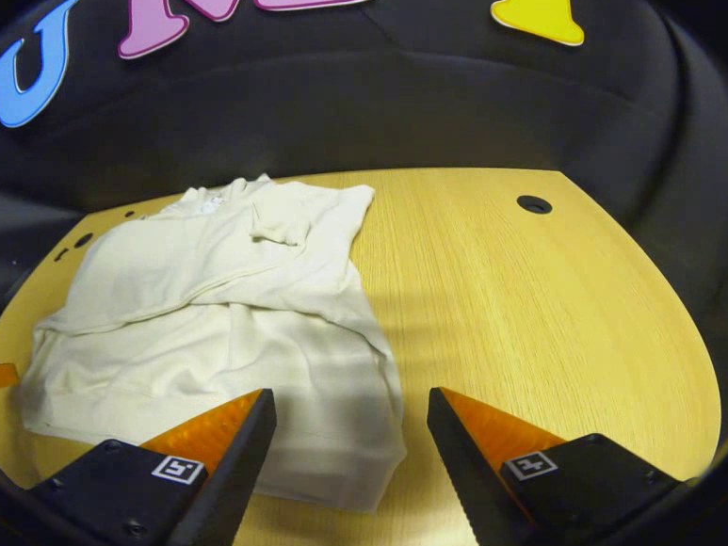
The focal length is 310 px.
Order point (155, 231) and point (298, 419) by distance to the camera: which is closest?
point (298, 419)
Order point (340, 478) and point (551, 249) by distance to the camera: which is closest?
point (340, 478)
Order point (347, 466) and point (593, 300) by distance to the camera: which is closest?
point (347, 466)
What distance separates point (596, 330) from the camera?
22.0 cm
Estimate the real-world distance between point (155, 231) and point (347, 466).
41.5 cm
